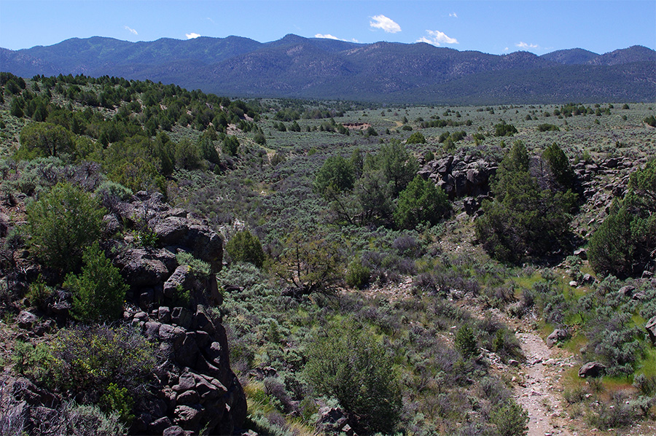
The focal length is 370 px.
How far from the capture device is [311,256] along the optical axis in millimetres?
16359

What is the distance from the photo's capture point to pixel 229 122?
60.2 metres

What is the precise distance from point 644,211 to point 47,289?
1864 cm

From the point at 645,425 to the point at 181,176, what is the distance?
111 ft

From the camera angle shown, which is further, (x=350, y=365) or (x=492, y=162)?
(x=492, y=162)

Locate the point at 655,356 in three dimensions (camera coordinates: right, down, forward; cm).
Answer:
(866, 367, 977)

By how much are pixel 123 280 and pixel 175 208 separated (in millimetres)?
3176

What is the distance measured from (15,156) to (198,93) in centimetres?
5842

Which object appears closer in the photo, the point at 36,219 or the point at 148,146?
the point at 36,219

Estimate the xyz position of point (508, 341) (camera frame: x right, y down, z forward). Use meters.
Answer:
(6.05, 4.15, 12.39)

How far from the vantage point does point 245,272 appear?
1608 cm

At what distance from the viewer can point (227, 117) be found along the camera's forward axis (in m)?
61.0

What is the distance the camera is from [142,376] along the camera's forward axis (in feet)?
16.4

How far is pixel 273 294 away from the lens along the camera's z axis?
14680mm

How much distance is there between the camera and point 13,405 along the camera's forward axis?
385 cm

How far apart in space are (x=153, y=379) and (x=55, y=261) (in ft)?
9.07

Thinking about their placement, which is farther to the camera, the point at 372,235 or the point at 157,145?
the point at 157,145

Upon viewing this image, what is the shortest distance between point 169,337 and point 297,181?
29898 mm

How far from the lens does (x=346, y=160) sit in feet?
109

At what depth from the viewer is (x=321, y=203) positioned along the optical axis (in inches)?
1183

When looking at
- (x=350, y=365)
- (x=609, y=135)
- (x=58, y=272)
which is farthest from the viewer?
(x=609, y=135)

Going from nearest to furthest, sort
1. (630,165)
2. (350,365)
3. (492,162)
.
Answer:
(350,365) < (630,165) < (492,162)

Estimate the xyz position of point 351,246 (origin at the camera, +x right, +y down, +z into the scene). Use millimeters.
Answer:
(1422, 1729, 22172)
